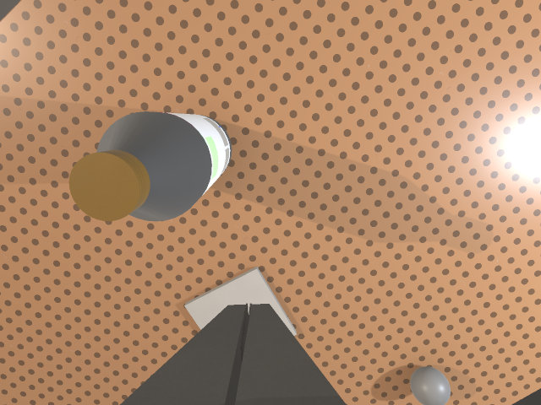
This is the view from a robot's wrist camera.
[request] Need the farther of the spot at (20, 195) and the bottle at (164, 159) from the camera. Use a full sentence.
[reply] Checking the spot at (20, 195) against the bottle at (164, 159), the farther from the camera turns out to be the spot at (20, 195).
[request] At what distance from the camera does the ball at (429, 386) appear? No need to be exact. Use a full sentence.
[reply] Measured from the camera, the ball at (429, 386) is 354 mm away.
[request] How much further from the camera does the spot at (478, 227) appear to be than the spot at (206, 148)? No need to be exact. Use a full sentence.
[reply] The extra depth of the spot at (478, 227) over the spot at (206, 148) is 136 mm.
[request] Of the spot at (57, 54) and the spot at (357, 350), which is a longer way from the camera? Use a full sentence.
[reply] Measured from the camera, the farther of the spot at (57, 54) and the spot at (357, 350) is the spot at (357, 350).
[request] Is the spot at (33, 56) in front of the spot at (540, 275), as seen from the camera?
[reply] Yes.
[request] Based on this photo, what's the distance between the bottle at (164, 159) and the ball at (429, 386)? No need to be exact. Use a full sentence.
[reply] The distance from the bottle at (164, 159) to the ball at (429, 386) is 358 mm.
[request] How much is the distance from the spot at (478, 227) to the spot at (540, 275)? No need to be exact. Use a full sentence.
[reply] Between the spot at (478, 227) and the spot at (540, 275), the distance is 91 mm.
